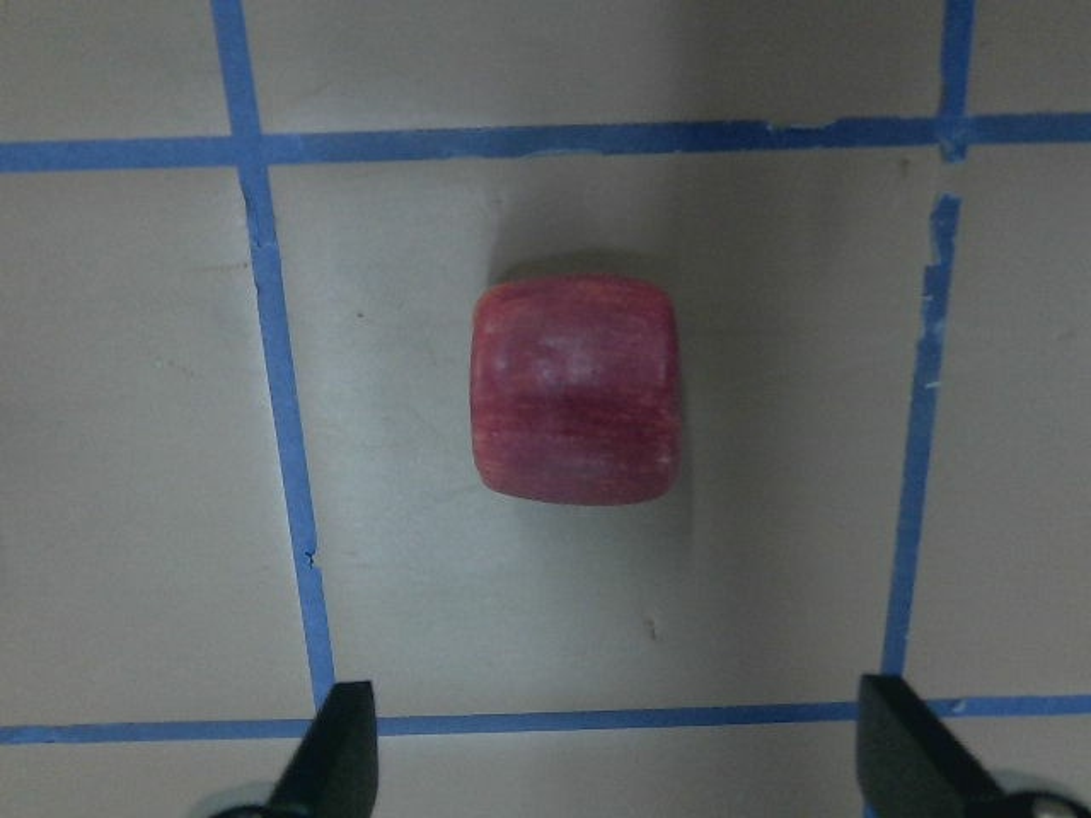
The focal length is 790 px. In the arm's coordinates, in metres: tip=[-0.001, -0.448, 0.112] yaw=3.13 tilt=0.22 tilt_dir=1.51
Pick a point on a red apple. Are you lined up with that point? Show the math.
Red apple: at (573, 357)
Where the gripper would land: (592, 497)
Gap right in the picture ≈ -0.006 m
Gap up in the picture ≈ 0.047 m
Picture right, in the arm's axes = (cos(yaw), sin(yaw)) = (cos(3.13), sin(3.13)) = (-1.000, 0.012)
Picture up, in the arm's axes = (-sin(yaw), cos(yaw)) = (-0.012, -1.000)
Move = gap right × picture right + gap up × picture up = -0.006 × (-1.000, 0.012) + 0.047 × (-0.012, -1.000) = (0.005, -0.047) m
Goal = tip + move = (-0.001, -0.448) + (0.005, -0.047) = (0.004, -0.495) m
Distance to move = √(0.005² + (-0.047)²) = 0.047 m
Lined up (within 0.02 m)? 0.047 ≥ 0.02, so no
